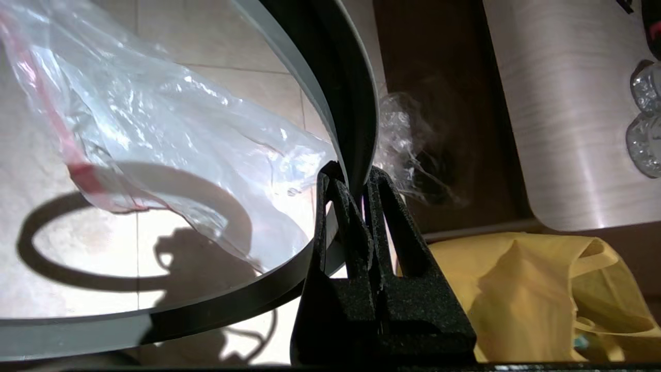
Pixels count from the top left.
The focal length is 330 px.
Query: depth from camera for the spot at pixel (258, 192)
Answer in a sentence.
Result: The spot at pixel (258, 192) appears at a camera distance of 50.6 cm.
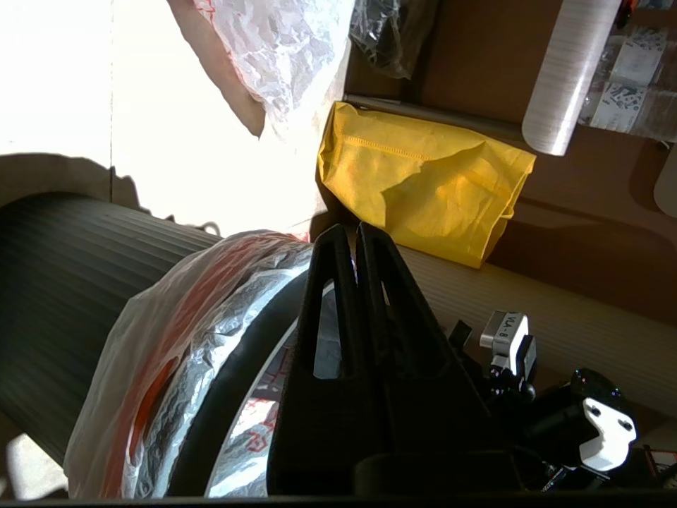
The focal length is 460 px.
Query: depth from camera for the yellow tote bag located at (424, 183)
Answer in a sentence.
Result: The yellow tote bag located at (424, 183) appears at a camera distance of 77.8 cm.
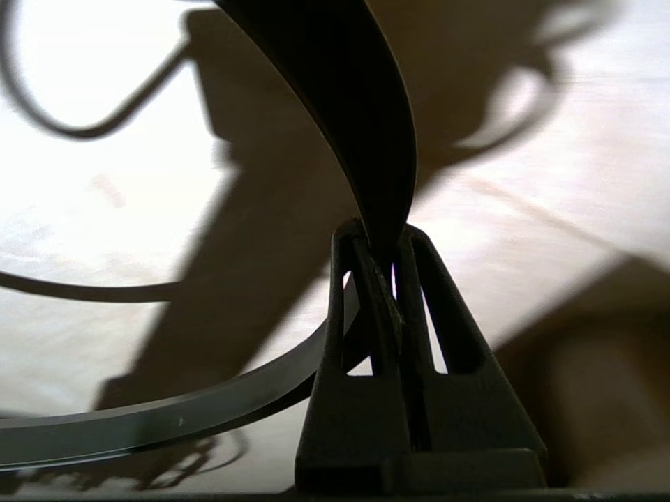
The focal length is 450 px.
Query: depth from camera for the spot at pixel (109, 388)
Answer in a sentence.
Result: The spot at pixel (109, 388) appears at a camera distance of 36.2 cm.
